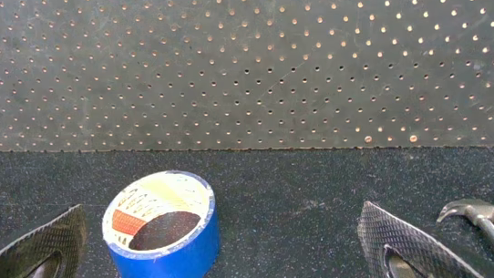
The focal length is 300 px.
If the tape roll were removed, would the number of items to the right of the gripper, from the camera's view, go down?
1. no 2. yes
1
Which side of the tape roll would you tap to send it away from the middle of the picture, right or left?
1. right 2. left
1
